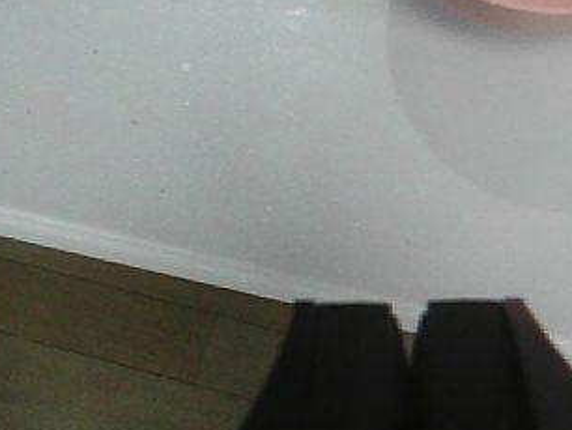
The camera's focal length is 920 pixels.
Q1. For point (296,311) and point (335,417), which is farther from the camera?
A1. Point (296,311)

Q2. When you look at this picture and think about how far things are from the camera, which would you say is nearer, point (520,415) or point (423,131)?
A2. Point (520,415)

Q3. Which is closest to the camera between point (53,344) and point (245,260)?
A3. Point (245,260)

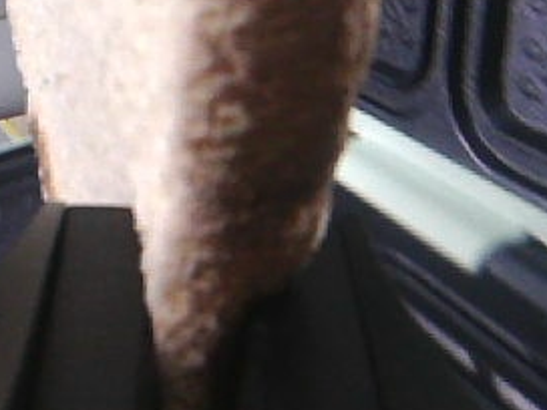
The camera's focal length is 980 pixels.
Q4. For point (157,308) and point (445,51), which is farther from the camera?
A4. Point (445,51)

Q5. When you look at this picture and think about how far things are from the camera, which would you say is nearer, point (531,402) or point (397,181)?
A5. Point (531,402)

